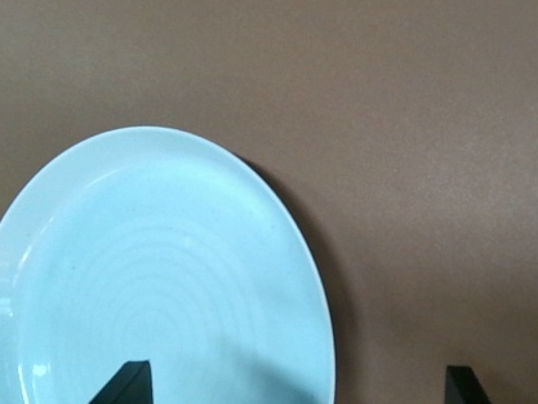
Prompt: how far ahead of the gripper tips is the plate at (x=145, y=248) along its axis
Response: 57 millimeters ahead.

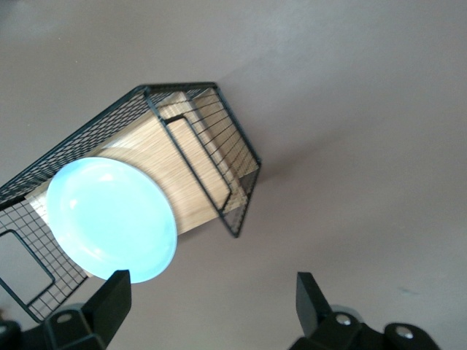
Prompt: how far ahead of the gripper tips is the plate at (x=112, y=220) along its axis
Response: 215 millimeters ahead.

